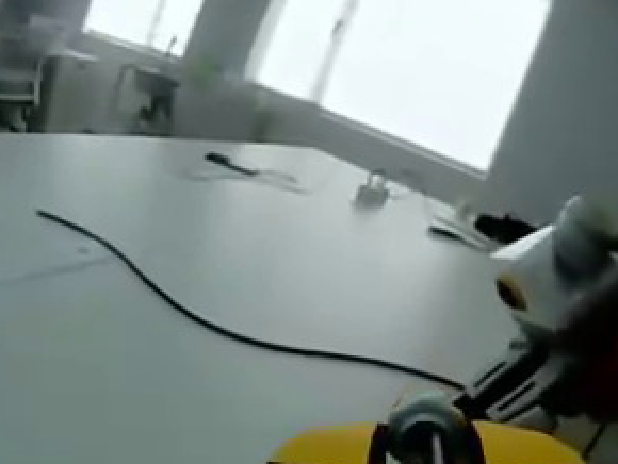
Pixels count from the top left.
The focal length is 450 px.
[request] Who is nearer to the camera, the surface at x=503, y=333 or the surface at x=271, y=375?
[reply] the surface at x=271, y=375
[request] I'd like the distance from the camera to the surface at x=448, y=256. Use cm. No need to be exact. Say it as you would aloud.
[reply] one hundred seventeen centimetres
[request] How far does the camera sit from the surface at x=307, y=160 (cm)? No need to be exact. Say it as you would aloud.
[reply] one hundred eighty-eight centimetres
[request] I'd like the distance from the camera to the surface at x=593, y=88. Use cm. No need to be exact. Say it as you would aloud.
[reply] one hundred ninety-one centimetres
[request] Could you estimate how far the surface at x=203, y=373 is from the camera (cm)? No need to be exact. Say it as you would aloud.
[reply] forty-five centimetres
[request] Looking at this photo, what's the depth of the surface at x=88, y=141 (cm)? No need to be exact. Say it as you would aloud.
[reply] one hundred ten centimetres
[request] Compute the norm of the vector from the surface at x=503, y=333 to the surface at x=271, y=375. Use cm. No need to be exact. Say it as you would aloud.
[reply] fifty centimetres
